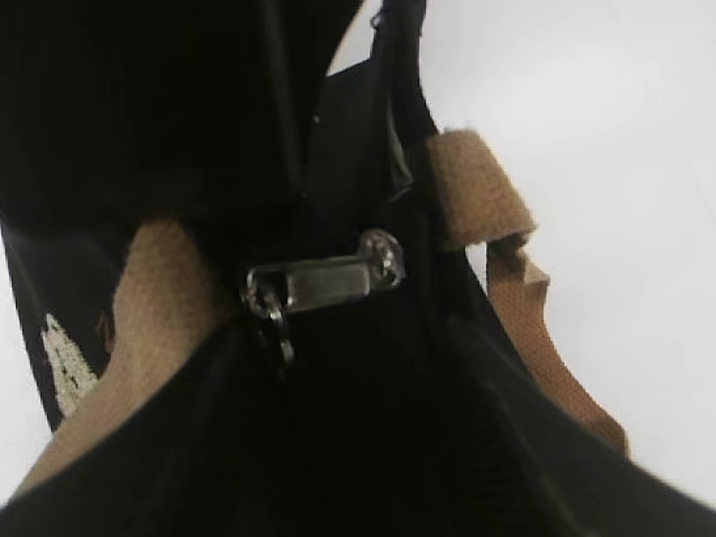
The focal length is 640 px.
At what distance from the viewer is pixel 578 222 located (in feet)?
1.118

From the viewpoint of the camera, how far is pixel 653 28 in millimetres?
362

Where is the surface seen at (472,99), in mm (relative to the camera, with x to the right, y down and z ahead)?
(59, -88, 330)

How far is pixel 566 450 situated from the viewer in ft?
0.261

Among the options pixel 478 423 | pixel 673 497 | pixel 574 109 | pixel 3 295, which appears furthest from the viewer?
pixel 574 109

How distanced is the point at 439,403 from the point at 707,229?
31.1 cm

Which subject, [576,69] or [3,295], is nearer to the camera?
[3,295]

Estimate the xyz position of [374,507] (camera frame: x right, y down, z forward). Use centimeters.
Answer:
(0.3, 4.0, 11.0)

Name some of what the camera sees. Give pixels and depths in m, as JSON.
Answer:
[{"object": "zipper", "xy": [322, 278], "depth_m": 0.105}]

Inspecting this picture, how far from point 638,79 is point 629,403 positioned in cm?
17.7

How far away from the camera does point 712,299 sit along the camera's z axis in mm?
358

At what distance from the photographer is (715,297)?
14.09 inches

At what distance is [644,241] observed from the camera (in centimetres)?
35.0

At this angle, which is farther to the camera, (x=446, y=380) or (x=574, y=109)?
(x=574, y=109)

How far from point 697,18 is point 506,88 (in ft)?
0.435

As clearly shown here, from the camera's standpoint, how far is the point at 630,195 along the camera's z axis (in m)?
0.350

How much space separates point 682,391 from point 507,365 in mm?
296

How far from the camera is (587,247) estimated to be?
0.341 meters
